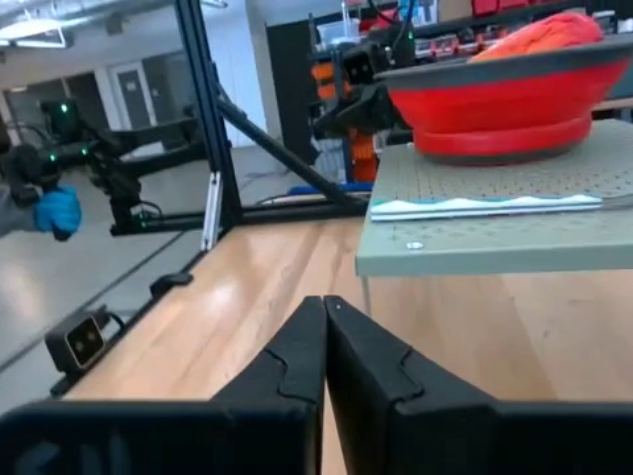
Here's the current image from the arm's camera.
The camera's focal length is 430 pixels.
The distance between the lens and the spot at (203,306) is 51.9 centimetres.
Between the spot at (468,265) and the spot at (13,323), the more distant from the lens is the spot at (13,323).
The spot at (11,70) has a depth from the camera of 411.8 centimetres.
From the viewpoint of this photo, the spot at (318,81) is 272.1 centimetres away.
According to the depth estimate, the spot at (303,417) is 3.4 centimetres from the camera.
